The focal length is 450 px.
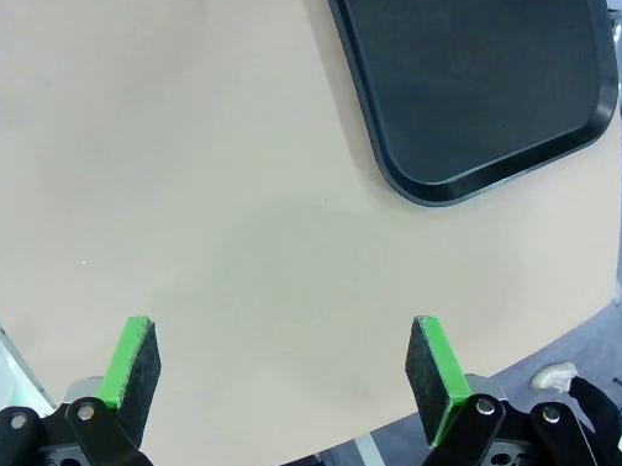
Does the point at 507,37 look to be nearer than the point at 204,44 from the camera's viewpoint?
No

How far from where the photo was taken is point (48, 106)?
0.25 metres

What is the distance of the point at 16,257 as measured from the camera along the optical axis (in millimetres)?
277

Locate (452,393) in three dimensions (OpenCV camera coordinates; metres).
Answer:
(0.034, 0.038, 0.097)

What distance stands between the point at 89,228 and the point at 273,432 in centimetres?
25.1

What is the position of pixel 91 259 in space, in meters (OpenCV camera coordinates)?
(-0.157, 0.019, 0.293)

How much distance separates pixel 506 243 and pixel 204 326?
10.76 inches

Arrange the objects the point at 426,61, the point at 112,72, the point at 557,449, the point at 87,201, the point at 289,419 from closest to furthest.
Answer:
the point at 557,449 < the point at 112,72 < the point at 87,201 < the point at 426,61 < the point at 289,419

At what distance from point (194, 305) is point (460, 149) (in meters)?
0.24

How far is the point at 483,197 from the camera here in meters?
0.36

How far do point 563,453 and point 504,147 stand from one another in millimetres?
307

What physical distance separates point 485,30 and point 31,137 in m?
0.34

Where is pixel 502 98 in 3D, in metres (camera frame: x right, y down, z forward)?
(0.155, -0.108, 0.324)

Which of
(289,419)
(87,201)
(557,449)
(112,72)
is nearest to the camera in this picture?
(557,449)

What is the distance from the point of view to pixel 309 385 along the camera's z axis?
15.04 inches

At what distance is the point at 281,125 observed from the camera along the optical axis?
0.967 feet

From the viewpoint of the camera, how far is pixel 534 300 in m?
0.42

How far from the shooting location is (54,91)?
0.810ft

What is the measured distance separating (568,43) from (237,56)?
0.928 ft

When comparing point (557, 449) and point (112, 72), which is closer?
point (557, 449)

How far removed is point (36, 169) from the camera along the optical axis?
0.857 ft

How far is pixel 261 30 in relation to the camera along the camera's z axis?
268 mm

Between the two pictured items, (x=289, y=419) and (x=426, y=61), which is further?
(x=289, y=419)
